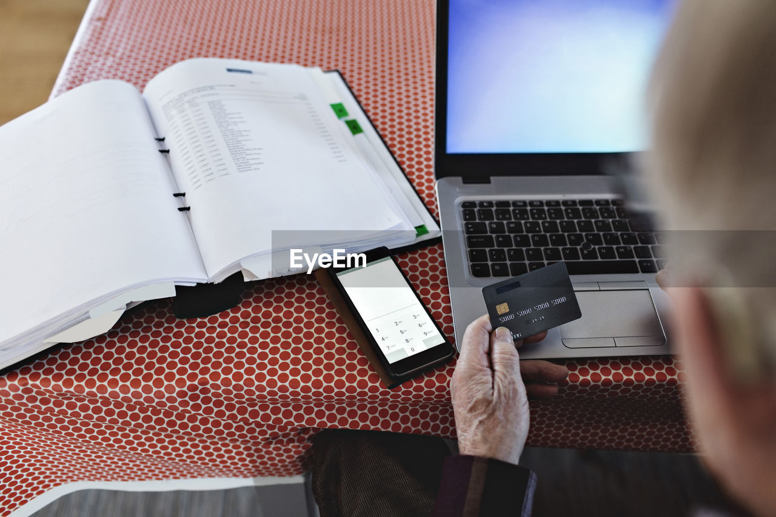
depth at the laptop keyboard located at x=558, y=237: 0.668 metres.
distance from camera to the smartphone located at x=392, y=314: 0.606 metres.
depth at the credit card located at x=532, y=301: 0.584 metres.
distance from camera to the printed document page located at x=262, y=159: 0.686 metres.
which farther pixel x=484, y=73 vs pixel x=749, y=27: Pixel x=484, y=73.
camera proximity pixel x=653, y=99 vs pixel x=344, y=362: Pixel x=653, y=99.
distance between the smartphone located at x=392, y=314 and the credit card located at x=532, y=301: 0.140 metres.
